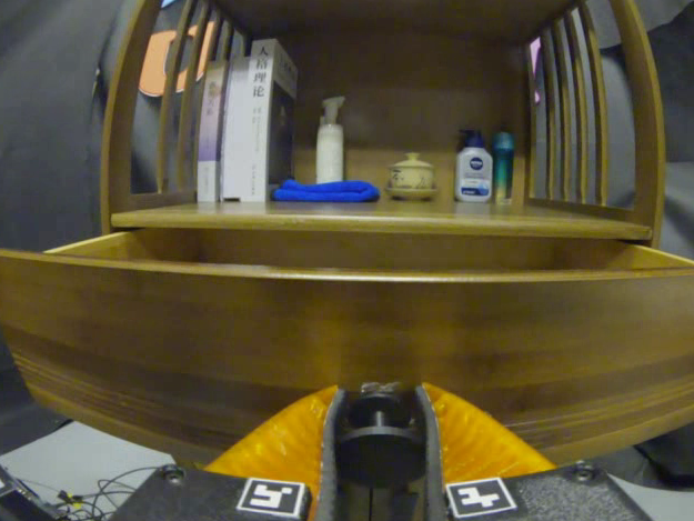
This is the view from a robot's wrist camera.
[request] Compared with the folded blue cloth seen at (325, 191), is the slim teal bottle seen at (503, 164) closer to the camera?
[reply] nope
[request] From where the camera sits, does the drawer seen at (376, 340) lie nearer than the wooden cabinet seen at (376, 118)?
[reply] yep
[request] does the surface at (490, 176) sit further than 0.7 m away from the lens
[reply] nope
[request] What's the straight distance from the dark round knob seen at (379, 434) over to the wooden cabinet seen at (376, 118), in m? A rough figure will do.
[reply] 0.60
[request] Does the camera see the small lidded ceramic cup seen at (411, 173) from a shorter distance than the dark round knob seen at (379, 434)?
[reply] nope
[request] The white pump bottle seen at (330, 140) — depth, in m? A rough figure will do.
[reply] 0.55
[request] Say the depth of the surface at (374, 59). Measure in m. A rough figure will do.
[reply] 0.55
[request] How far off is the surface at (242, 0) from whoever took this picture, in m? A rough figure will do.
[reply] 0.39
